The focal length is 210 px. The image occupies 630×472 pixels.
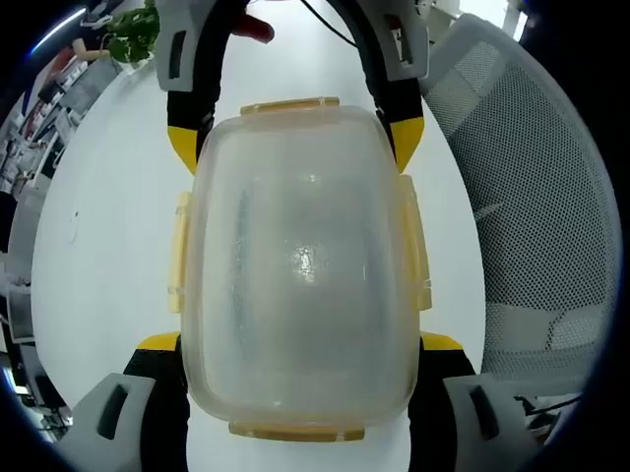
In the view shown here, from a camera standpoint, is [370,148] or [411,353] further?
[370,148]

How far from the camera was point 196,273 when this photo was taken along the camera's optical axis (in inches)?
3.42

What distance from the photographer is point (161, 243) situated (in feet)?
0.553

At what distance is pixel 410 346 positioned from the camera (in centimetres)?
7.3

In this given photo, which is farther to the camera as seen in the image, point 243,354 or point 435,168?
point 435,168

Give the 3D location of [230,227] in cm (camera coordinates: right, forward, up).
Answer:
(-3.7, 9.4, 0.5)

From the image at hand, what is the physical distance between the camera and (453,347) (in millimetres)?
71

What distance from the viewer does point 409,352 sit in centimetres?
7.2

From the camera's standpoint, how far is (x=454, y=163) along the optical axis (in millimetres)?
174

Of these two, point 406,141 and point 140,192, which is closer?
point 406,141

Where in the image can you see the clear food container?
(300, 270)

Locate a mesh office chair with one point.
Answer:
(535, 216)

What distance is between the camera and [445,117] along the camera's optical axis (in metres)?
0.210

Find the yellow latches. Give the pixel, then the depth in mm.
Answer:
[177, 251], 85 mm

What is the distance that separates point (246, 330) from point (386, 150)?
0.365 ft

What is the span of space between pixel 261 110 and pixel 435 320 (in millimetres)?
195

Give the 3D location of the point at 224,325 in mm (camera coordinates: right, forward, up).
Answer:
(-37, 81, -39)

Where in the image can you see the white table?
[98,236]

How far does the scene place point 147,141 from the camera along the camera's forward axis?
0.216 metres

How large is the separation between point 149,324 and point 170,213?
0.379 feet

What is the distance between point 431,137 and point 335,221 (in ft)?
0.619
